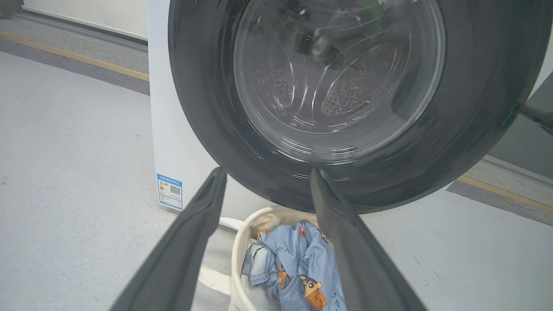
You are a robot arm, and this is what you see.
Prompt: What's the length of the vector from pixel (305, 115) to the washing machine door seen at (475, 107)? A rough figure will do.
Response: Approx. 26 cm.

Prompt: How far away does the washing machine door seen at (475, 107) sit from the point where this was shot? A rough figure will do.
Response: Approx. 29 cm.

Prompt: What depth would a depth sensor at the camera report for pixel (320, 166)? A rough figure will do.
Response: Approx. 41 cm.

